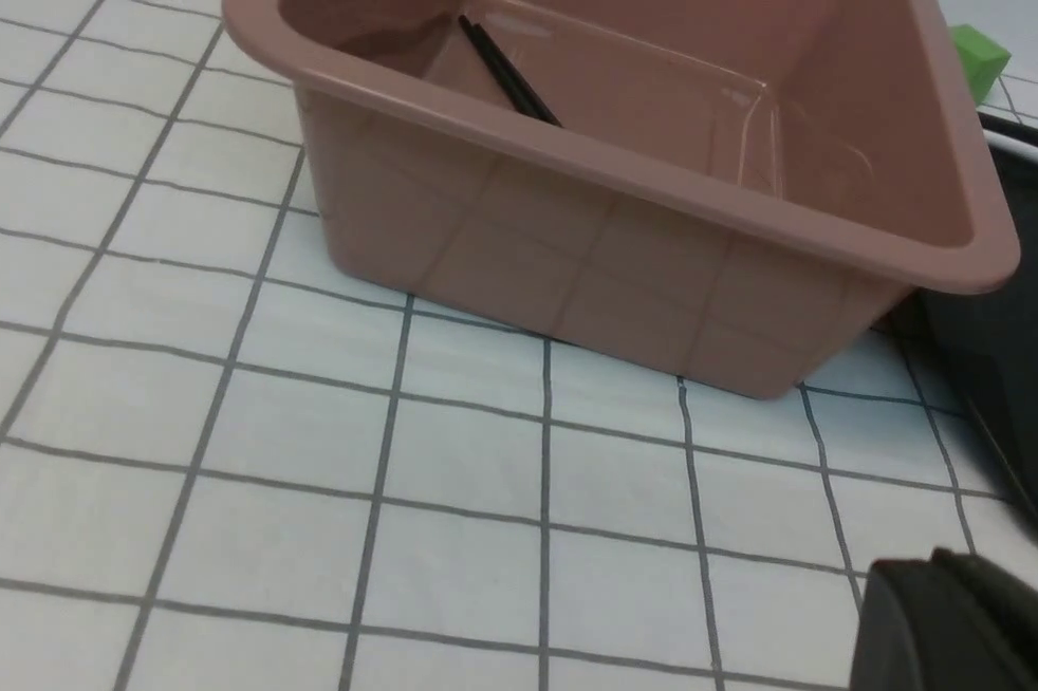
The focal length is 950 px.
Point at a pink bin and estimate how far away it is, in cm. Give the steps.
Pixel: (636, 264)
Opposite edges: (317, 199), (1005, 199)
Span in the image = 1005 - 317 = 688 px
Physical span: about 20.8 cm
Depth = focal length * physical span / span in the image = 950 * 20.8 / 688 = 28.7 cm
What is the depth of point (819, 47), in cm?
47.7
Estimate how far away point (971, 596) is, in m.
0.104
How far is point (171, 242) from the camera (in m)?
0.312
